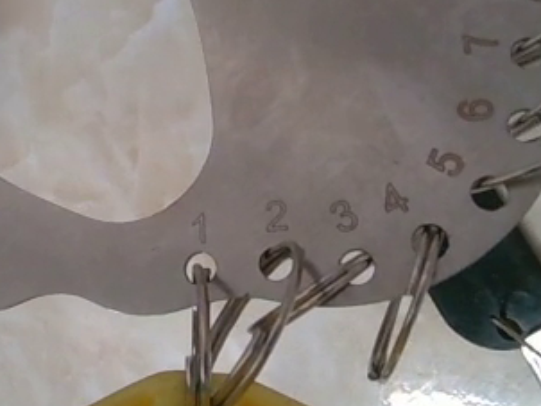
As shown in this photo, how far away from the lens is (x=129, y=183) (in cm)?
19.2

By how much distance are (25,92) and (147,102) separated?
5.4 centimetres

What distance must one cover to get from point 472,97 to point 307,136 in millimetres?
29

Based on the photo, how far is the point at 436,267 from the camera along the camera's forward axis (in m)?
0.125

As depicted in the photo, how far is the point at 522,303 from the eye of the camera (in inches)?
5.23

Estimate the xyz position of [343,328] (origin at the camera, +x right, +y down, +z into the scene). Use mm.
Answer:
(16, 28, 163)

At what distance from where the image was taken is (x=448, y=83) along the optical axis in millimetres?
119

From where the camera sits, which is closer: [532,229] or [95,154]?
[532,229]

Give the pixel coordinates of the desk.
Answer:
(17, 15)

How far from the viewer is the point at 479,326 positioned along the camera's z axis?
5.49 inches

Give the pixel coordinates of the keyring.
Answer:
(430, 276)

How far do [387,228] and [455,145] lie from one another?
0.059ft

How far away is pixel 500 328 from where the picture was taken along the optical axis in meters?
0.137

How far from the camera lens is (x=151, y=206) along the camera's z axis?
0.190 meters

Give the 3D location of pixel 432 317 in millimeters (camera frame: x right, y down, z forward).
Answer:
(32, 23, 148)

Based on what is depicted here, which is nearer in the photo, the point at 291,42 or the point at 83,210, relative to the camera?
the point at 291,42

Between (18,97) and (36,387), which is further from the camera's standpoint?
(36,387)

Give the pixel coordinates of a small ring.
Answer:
(199, 328)

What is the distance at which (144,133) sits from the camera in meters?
0.183

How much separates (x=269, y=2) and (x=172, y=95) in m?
0.049
